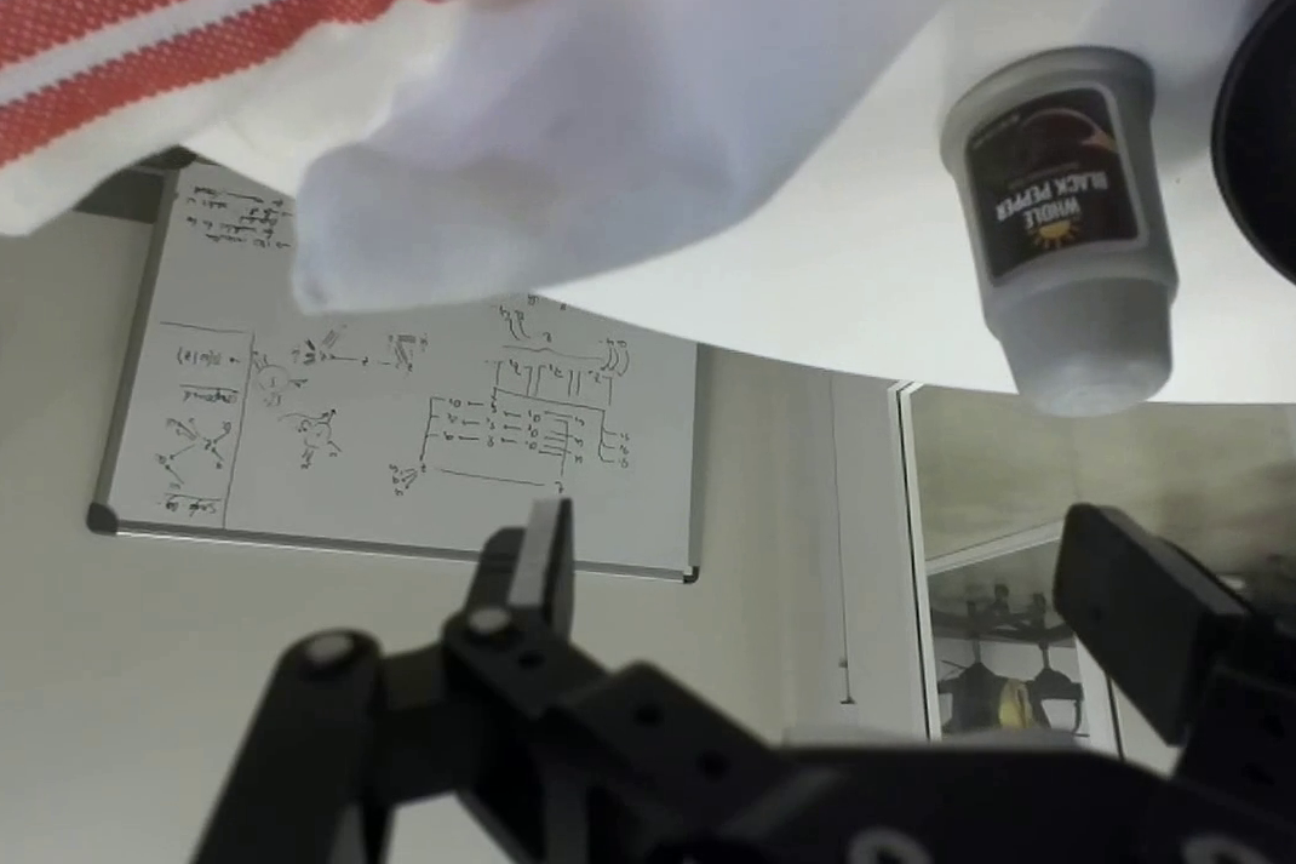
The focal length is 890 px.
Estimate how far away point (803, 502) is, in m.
1.583
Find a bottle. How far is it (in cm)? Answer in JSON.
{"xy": [1045, 138], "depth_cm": 18.7}
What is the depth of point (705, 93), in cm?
11.7
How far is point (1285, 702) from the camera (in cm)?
9.5
